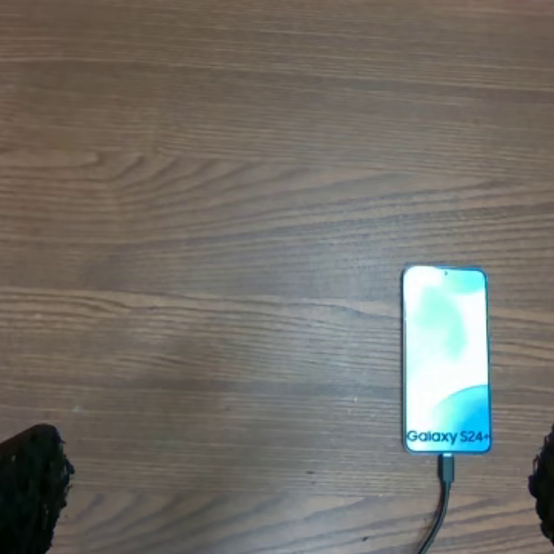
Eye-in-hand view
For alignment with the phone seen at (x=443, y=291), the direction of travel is right.
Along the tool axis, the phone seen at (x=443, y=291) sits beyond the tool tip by 320 millimetres.
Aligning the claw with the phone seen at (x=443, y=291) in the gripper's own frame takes 117 millimetres to the right and 133 millimetres down.
